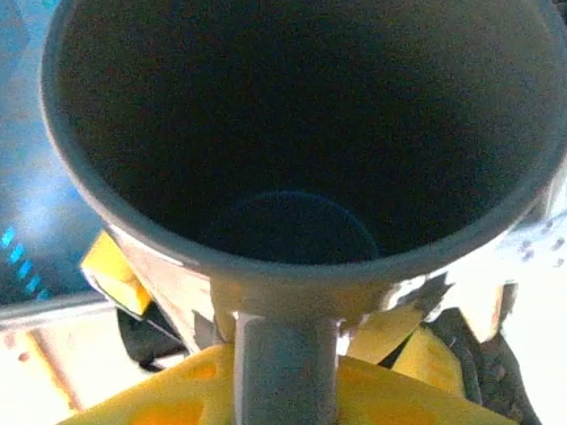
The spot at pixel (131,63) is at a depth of 0.102m.
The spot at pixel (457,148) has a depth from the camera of 0.113m.
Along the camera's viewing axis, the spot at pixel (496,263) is 0.511m out.
